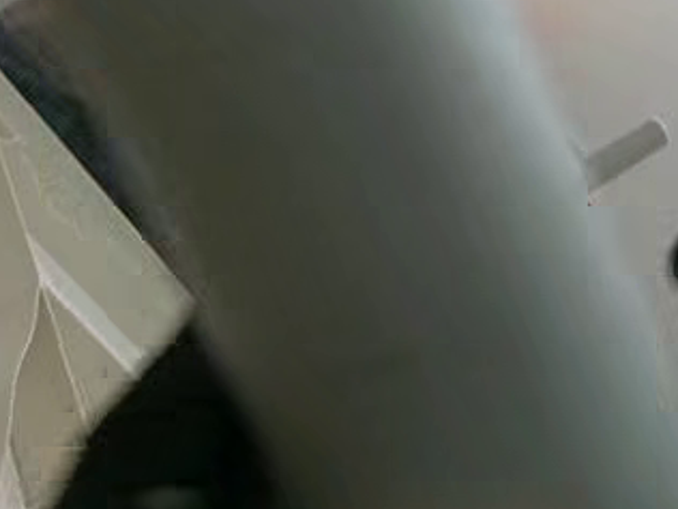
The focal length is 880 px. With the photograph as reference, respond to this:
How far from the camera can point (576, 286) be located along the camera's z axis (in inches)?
2.33

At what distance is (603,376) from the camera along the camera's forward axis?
60 millimetres

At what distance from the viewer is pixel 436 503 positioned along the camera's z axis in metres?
0.062

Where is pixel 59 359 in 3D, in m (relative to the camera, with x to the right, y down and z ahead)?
(-0.124, 0.046, 0.421)

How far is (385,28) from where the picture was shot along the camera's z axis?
2.20 inches

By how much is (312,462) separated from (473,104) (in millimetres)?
28

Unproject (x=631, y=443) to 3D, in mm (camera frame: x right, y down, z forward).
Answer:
(20, 13, 60)

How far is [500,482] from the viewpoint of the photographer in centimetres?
6.0

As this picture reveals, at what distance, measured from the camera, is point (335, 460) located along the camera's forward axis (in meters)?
0.064

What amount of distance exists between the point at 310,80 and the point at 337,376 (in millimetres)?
20

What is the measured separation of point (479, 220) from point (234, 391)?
24 millimetres

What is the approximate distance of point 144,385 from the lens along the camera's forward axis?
7.2 cm

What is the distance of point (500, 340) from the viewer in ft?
0.191

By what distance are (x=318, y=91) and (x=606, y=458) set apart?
1.24 inches

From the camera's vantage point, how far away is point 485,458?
2.37 inches

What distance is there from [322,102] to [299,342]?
17 millimetres

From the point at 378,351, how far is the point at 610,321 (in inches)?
0.65

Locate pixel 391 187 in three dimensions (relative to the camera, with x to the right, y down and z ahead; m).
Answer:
(0.003, -0.004, 0.057)
